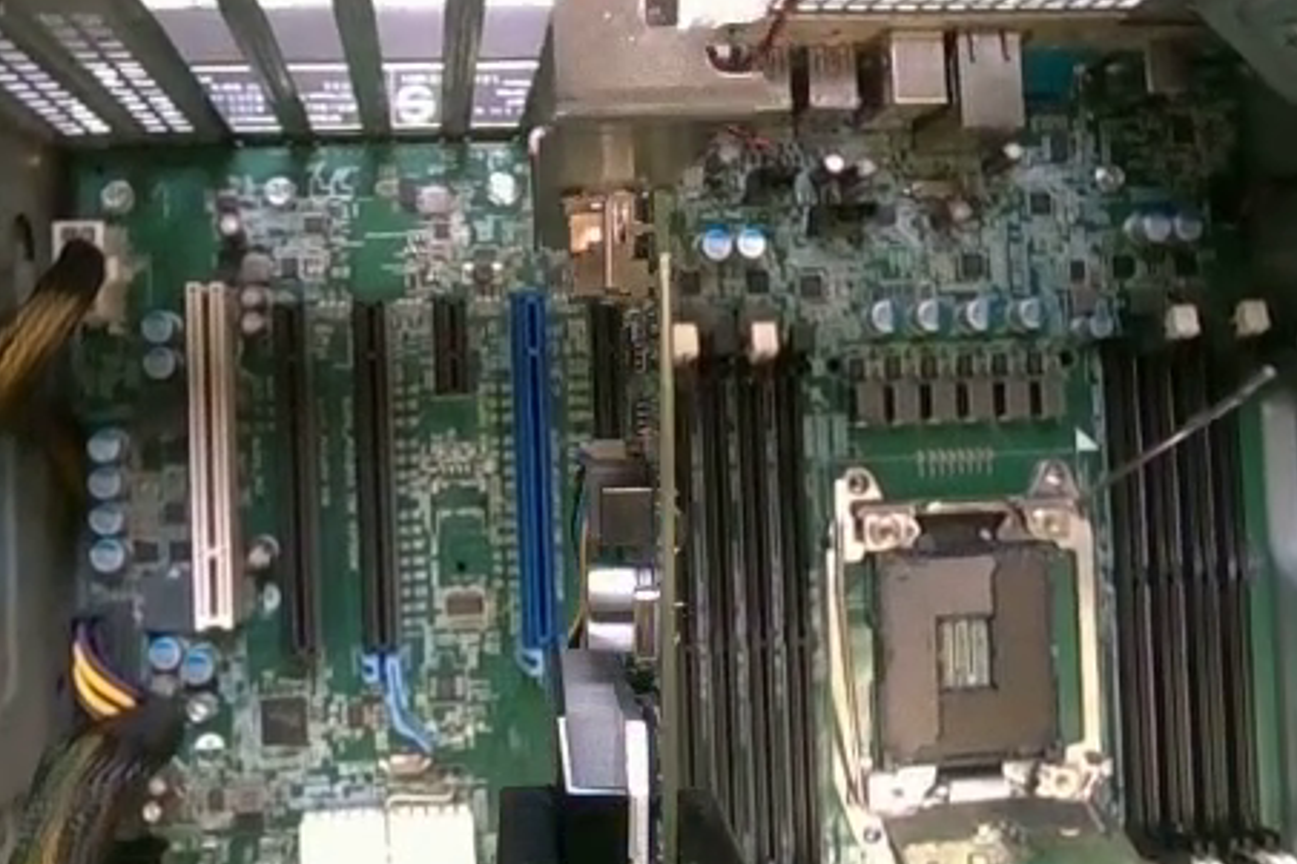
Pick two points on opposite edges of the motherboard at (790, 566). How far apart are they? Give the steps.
True span ~ 32.0 cm
Edge pixels: (81, 610), (1258, 537)
Span in the image = sqrt((1258 - 81)**2 + (610 - 537)**2) = 1179 px
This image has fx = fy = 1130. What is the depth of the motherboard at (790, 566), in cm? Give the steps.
Depth = focal length * true span / span in the image = 1130 * 32.0 / 1179 = 30.7 cm
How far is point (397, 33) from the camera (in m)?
0.223
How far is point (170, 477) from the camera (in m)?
0.290
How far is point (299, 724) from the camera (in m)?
0.290
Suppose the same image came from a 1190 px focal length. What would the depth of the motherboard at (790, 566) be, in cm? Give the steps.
Depth = focal length * true span / span in the image = 1190 * 32.0 / 1179 = 32.3 cm
